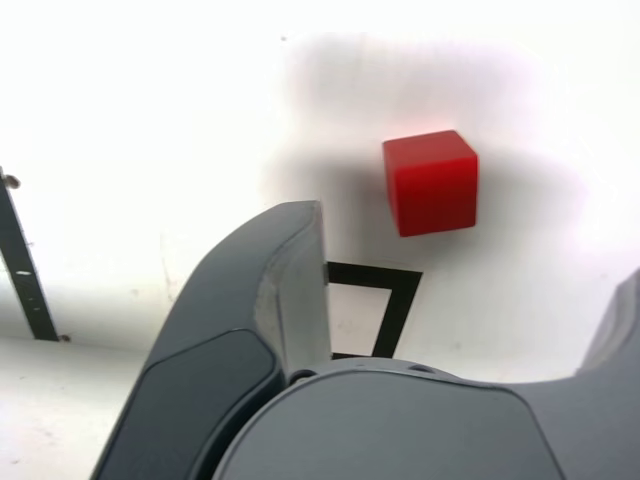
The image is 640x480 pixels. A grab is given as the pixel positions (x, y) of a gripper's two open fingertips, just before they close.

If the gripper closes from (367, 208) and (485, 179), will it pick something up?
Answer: Yes

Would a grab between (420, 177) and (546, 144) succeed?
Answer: No

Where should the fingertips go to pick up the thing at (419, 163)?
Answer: [[367, 184], [481, 165]]

